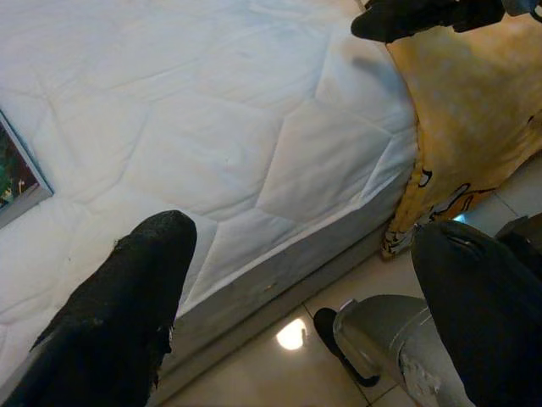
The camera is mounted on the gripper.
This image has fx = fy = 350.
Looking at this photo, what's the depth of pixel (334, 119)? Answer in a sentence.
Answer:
The range from the camera to pixel (334, 119) is 13.1 in.
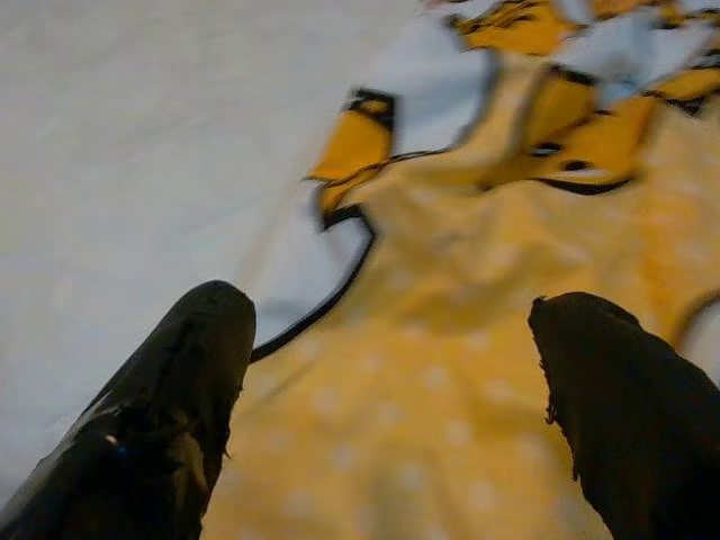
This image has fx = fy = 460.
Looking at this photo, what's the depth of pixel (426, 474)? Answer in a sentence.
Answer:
The range from the camera to pixel (426, 474) is 7.9 in.
